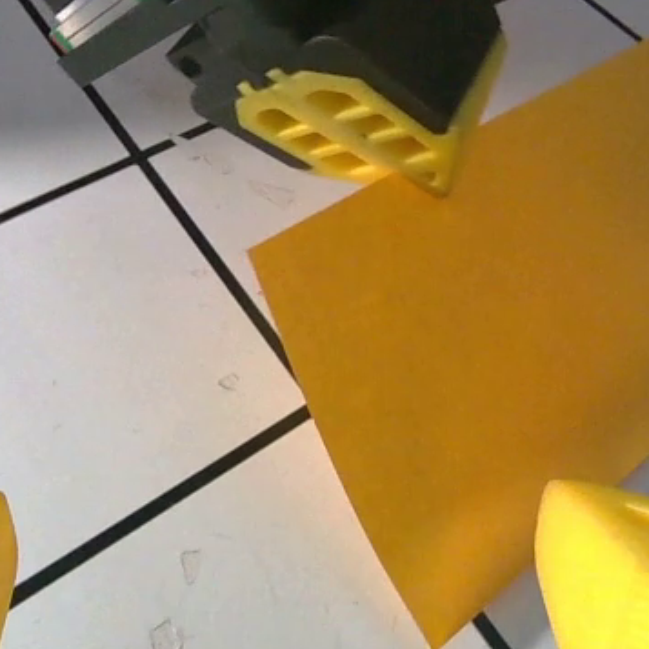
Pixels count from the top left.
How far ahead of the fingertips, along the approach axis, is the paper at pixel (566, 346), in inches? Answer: Roughly 4 in ahead of the tips.
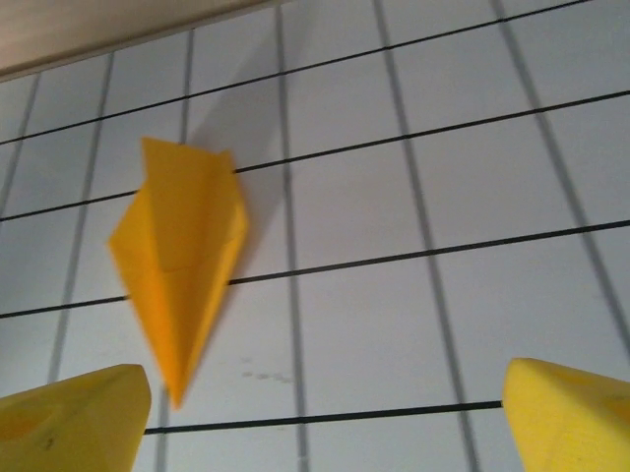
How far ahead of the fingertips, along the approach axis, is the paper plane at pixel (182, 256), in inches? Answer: Roughly 7 in ahead of the tips.
